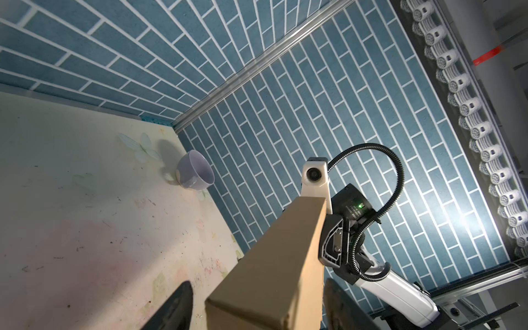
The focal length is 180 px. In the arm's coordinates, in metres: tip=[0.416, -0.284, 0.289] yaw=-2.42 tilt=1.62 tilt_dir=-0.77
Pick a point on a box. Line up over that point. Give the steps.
Box: at (271, 271)
Spot straight below the gripper: (255, 287)
Error right in the picture ≈ 0.008 m
Error up in the picture ≈ 0.013 m
Picture right, in the arm's axes = (cos(yaw), sin(yaw)) = (cos(-2.42), sin(-2.42)) = (-0.751, -0.661)
Picture up, in the arm's axes = (-sin(yaw), cos(yaw)) = (0.661, -0.751)
Move = error right × picture right + error up × picture up = 0.008 × (-0.751, -0.661) + 0.013 × (0.661, -0.751) = (0.003, -0.015) m
Goal = tip + move = (0.416, -0.284) + (0.003, -0.015) = (0.419, -0.299) m
Distance to move = √(0.003² + (-0.015)²) = 0.015 m
Already lined up (within 0.02 m)? 0.015 < 0.02, so yes
